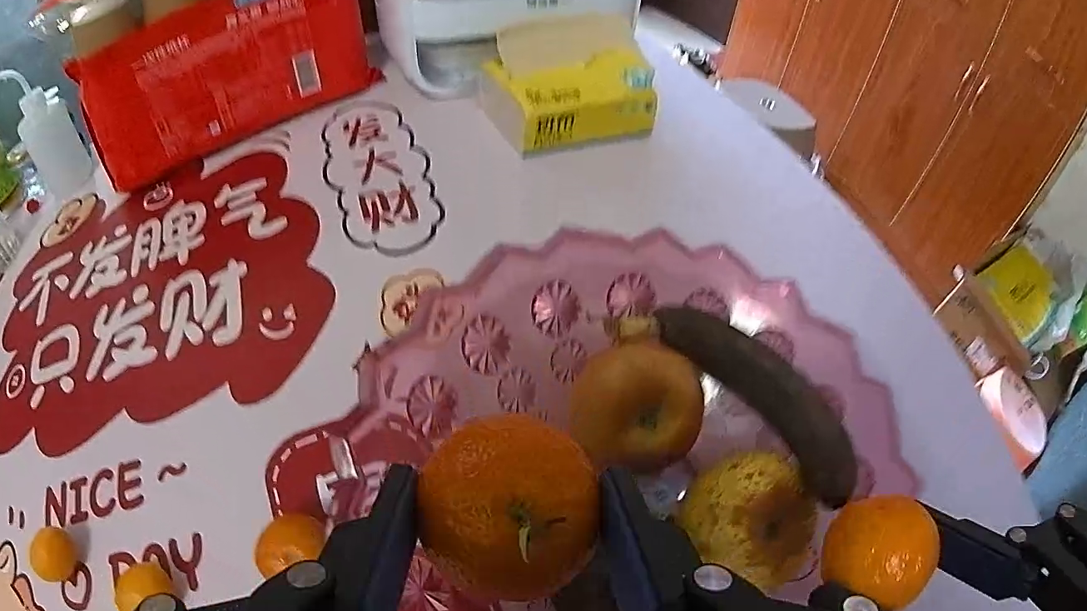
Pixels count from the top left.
**I'm wondering whether the mandarin at pixel (x=506, y=494) is less wide than 2 cm.**
nope

**Tell me the distance between the yellow tissue box at pixel (x=571, y=81) and the mandarin at pixel (x=506, y=494). Roughly is fine.**
around 38 cm

**Which one's nearer, the mandarin at pixel (x=506, y=494) or the yellow tissue box at pixel (x=571, y=81)?**
the mandarin

